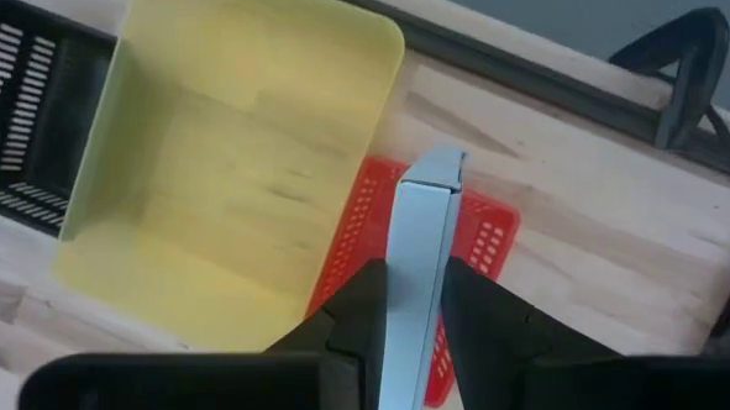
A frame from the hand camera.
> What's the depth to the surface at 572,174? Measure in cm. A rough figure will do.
32 cm.
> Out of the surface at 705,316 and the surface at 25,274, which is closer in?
The surface at 705,316.
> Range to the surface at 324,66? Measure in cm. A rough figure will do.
33 cm.
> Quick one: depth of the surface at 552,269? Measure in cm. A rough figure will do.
32 cm.
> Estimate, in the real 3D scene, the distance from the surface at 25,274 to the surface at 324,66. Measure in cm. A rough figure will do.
33 cm.
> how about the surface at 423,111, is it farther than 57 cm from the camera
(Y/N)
N.
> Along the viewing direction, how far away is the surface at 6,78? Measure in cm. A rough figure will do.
32 cm.
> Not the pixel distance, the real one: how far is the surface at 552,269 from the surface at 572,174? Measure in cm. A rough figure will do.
8 cm.
